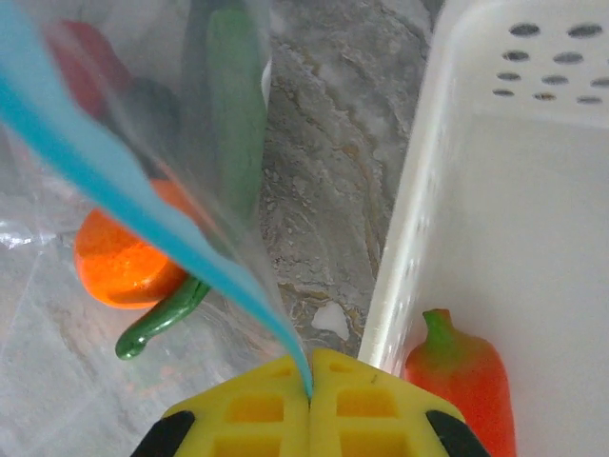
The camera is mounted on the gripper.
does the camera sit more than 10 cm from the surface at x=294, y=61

Yes.

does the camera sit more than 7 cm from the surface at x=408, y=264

Yes.

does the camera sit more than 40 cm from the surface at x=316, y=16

No.

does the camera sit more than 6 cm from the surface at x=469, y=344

Yes.

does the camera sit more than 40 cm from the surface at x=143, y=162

No.

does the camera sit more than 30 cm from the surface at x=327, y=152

No.

